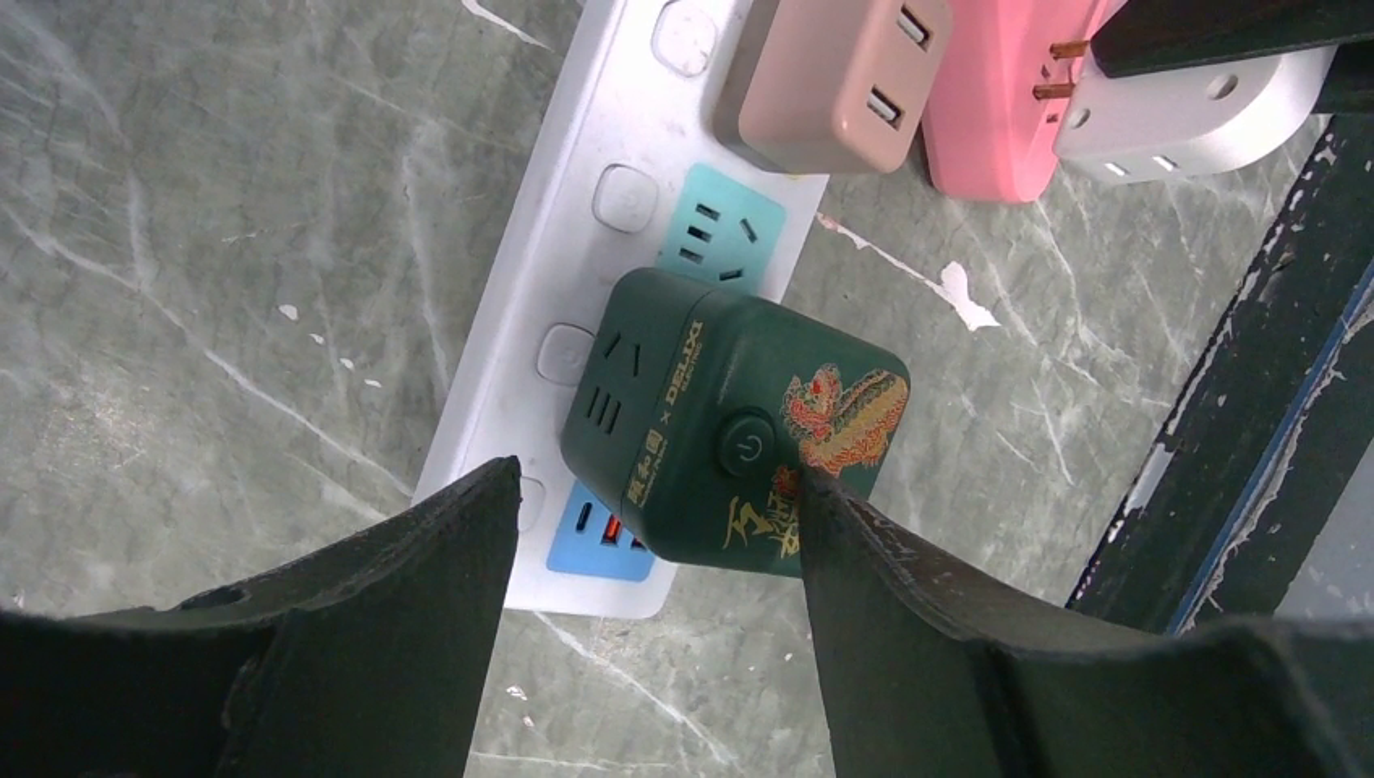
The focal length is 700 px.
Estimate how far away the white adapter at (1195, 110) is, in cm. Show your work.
Actual span ~ 2.4 cm
Edge pixels: (1194, 69), (1197, 176)
Span in the image = sqrt((1197 - 1194)**2 + (176 - 69)**2) = 107 px
Distance from the camera = focal length * actual span / span in the image = 700 * 2.4 / 107 = 15.7 cm
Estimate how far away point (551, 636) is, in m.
0.241
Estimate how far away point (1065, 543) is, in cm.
29.9
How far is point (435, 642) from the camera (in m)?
0.099
